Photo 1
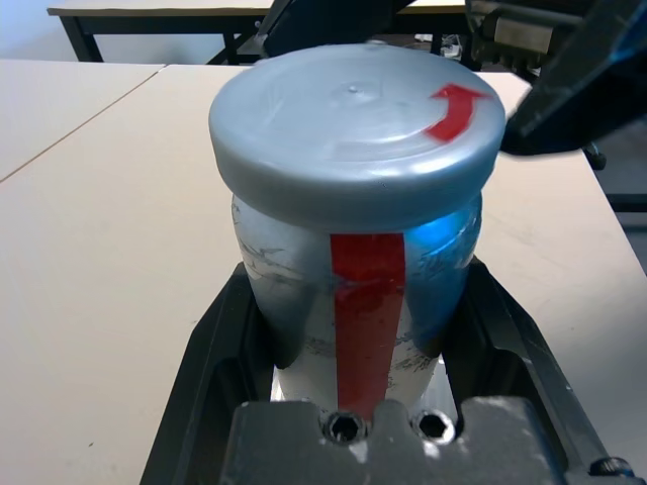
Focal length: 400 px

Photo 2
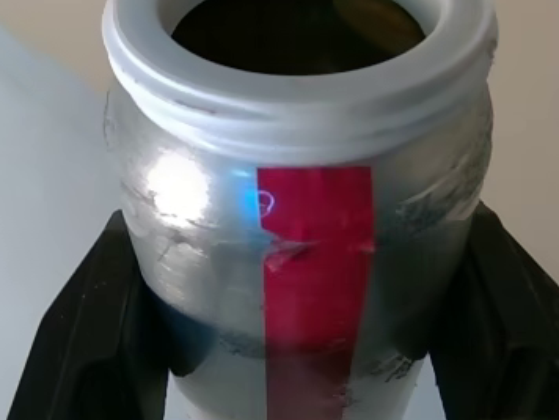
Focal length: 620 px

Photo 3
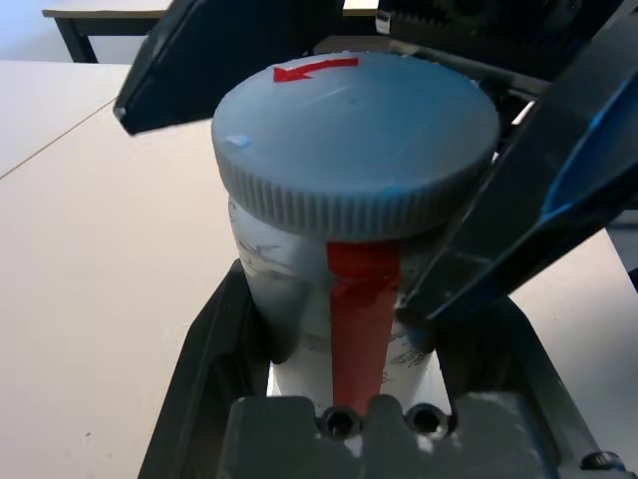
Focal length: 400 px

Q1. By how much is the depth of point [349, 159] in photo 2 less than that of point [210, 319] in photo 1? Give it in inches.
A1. 1.3 inches

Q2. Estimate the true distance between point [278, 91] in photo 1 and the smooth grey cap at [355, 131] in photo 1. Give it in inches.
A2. 0.8 inches

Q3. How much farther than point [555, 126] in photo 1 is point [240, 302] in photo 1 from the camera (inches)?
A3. 1.0 inches

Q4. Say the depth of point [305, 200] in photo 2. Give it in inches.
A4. 2.7 inches

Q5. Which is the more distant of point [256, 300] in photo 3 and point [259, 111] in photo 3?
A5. point [256, 300] in photo 3

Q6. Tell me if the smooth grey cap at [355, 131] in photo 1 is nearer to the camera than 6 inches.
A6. yep

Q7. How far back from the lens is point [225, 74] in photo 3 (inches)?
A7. 4.1 inches

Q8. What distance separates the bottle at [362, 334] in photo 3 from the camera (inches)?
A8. 3.2 inches

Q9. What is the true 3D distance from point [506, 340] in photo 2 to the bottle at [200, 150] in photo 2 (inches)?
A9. 1.8 inches

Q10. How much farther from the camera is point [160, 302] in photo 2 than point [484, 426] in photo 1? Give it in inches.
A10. 0.9 inches

